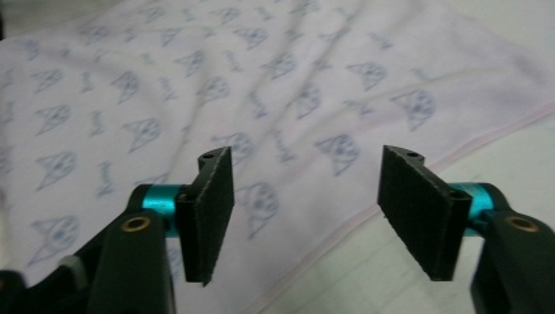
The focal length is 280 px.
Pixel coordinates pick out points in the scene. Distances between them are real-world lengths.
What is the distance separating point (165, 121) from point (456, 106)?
0.203 metres

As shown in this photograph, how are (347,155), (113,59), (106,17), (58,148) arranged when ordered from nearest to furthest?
(347,155)
(58,148)
(113,59)
(106,17)

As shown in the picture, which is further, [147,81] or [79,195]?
[147,81]

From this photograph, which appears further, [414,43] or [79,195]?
[414,43]

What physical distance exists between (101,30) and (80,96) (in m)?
0.098

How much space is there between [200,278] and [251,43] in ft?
0.721

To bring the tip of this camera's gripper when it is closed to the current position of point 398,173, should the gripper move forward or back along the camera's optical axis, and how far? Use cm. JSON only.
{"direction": "back", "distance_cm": 2.0}

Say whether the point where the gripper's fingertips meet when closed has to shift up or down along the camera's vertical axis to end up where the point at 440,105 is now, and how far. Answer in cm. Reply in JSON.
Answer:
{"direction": "up", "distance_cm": 4.4}

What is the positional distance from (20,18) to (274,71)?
0.312m

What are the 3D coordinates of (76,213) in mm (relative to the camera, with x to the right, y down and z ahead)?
(-121, 34, 170)

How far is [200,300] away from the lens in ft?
0.448

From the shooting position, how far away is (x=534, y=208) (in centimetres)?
14.8

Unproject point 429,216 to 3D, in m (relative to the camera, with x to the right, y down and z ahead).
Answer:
(0.041, 0.016, 0.076)

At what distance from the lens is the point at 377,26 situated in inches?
9.68

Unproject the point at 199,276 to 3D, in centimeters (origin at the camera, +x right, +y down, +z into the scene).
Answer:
(-2.0, 3.0, 7.2)

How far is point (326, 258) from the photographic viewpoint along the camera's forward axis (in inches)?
5.62

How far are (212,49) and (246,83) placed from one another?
2.29 inches

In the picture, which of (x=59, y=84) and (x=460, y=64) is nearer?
(x=460, y=64)

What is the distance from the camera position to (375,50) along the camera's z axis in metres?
0.229

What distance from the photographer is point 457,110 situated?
18.8 cm

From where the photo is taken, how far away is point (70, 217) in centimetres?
16.9

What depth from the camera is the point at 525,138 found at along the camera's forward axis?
0.172 m

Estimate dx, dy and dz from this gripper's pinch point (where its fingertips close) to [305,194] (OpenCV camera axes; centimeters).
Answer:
(0.8, 1.3, 5.2)

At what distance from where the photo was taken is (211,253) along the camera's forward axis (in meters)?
0.078

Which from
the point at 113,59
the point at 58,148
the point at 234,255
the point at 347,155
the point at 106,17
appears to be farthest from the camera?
the point at 106,17

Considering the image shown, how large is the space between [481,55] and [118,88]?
0.288 meters

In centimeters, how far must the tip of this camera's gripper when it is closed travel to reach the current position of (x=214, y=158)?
3.6
